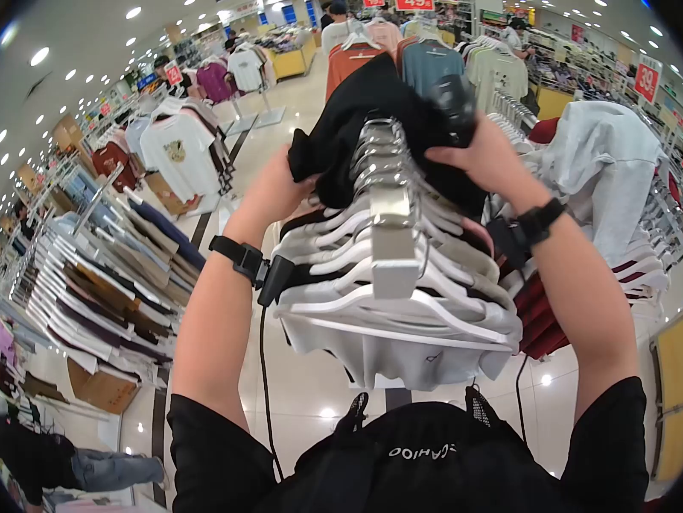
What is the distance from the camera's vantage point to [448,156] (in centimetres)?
28.9

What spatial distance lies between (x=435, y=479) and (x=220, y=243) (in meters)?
0.38

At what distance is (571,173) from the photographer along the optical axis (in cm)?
24.7

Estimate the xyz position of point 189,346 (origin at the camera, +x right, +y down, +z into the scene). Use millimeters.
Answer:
(-169, 98, 243)

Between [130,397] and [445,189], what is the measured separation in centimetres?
217.6

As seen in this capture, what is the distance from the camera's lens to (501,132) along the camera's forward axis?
24.3 centimetres

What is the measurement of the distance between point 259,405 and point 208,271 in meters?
1.36

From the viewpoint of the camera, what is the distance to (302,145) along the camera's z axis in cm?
34.6

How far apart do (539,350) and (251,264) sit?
0.97 metres

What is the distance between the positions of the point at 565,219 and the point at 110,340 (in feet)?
3.77

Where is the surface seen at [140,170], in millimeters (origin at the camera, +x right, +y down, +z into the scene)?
(-1866, -817, 1815)

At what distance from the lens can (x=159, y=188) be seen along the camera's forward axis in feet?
6.98

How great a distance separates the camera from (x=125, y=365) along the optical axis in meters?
0.67

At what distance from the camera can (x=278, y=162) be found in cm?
34.0

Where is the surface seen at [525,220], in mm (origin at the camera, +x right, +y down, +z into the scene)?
(203, -41, 236)

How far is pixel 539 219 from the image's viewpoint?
219 mm

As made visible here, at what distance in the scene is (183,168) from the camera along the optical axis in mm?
1332
